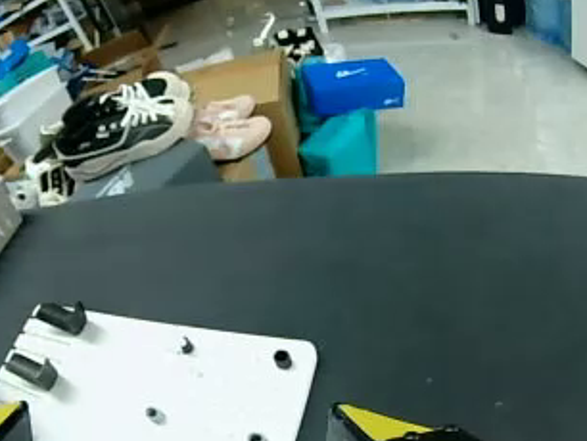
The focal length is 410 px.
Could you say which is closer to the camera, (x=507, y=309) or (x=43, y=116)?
(x=507, y=309)

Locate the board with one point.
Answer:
[192, 394]

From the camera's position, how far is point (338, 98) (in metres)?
1.293

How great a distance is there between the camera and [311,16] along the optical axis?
310.4 centimetres

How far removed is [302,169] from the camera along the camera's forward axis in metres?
1.287

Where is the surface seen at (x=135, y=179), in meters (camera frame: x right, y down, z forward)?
(-0.305, -0.085, 0.746)

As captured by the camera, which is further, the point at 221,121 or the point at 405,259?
the point at 221,121

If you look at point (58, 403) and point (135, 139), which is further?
point (135, 139)

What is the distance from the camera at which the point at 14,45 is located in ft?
6.673

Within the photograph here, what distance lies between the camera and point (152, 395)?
0.269m

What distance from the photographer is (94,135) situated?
0.726 meters

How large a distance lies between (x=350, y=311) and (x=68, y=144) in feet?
2.313

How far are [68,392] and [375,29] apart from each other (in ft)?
9.785

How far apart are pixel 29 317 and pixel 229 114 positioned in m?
0.739

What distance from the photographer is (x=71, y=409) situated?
0.878 feet

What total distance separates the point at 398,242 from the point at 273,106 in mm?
843

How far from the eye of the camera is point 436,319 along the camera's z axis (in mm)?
284

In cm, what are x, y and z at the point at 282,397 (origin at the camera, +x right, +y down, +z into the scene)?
(-0.3, 11.8, 25.5)
